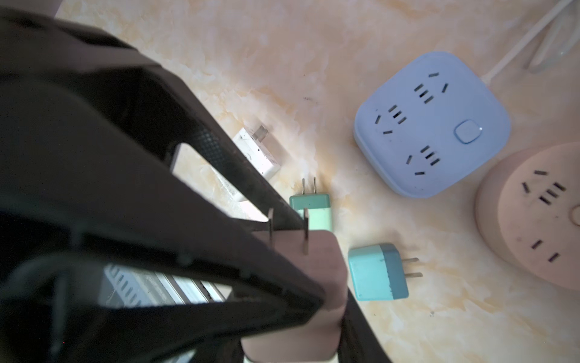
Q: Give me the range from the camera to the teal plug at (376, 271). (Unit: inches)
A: approx. 7.2 inches
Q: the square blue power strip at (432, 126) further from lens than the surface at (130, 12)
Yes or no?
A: no
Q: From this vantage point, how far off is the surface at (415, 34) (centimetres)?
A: approx. 19.9 centimetres
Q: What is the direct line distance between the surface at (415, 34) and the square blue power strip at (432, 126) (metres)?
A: approx. 0.097 metres
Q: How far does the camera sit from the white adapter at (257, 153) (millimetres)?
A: approx. 208 millimetres
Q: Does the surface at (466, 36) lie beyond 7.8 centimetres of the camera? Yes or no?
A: yes
